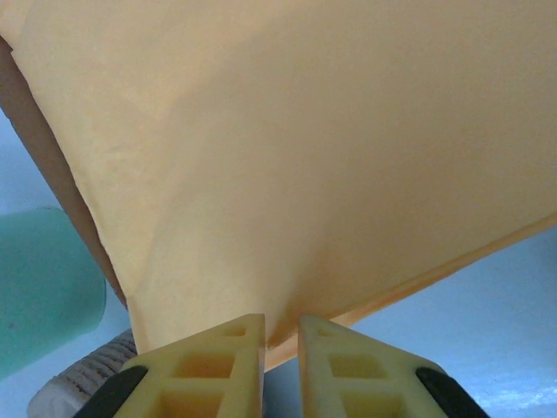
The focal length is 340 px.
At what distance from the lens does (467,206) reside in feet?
0.323

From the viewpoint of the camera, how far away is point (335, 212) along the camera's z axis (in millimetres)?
113

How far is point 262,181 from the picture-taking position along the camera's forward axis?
12.6cm

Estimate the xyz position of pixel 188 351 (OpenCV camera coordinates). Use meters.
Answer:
(-0.018, 0.030, 0.071)

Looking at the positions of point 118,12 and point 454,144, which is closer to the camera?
point 454,144

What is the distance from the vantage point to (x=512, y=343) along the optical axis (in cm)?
14.3

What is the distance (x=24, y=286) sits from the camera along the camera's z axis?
0.201 m

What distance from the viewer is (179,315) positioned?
0.138 metres

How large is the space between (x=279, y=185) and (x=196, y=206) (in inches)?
1.48

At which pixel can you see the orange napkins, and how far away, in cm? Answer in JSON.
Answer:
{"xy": [332, 157], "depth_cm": 11.4}

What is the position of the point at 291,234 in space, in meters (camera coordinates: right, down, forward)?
(0.005, 0.009, 0.119)

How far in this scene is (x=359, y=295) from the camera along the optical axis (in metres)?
0.106

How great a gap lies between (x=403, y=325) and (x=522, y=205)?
0.088 m

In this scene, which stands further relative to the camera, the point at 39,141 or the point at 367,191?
the point at 39,141

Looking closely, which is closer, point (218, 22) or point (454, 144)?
point (454, 144)

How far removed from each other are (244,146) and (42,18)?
12.6 centimetres

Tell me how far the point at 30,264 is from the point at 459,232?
0.766 feet

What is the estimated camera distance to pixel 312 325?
0.083 meters
